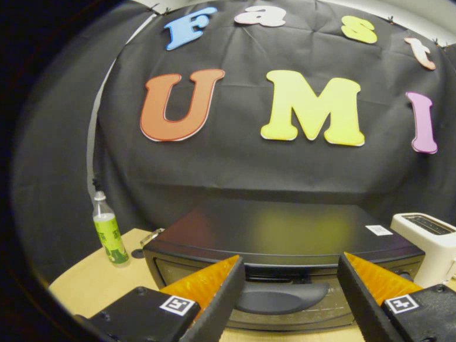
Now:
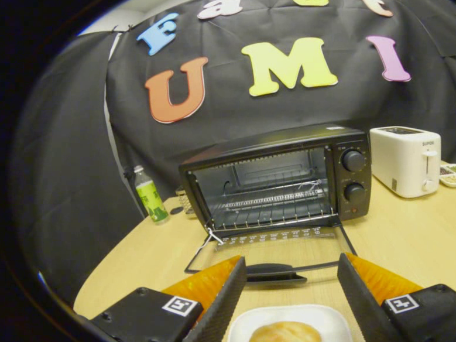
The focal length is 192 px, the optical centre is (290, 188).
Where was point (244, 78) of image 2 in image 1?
[259, 111]
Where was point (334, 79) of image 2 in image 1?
[361, 140]
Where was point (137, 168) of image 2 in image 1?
[99, 196]
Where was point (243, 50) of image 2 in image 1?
[268, 75]
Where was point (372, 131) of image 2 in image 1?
[396, 219]
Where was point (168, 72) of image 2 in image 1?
[176, 77]
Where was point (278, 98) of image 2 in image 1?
[293, 148]
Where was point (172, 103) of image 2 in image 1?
[167, 117]
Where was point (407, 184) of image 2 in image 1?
hidden
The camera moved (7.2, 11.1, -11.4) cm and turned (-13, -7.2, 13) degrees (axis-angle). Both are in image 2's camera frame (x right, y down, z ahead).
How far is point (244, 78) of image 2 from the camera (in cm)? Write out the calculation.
In image 1: (259, 111)
Lens distortion: too large to triangulate
Depth by eye ≈ 60.2 cm
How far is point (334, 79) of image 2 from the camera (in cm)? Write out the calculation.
In image 1: (361, 140)
Lens distortion: too large to triangulate
Depth by eye ≈ 61.1 cm
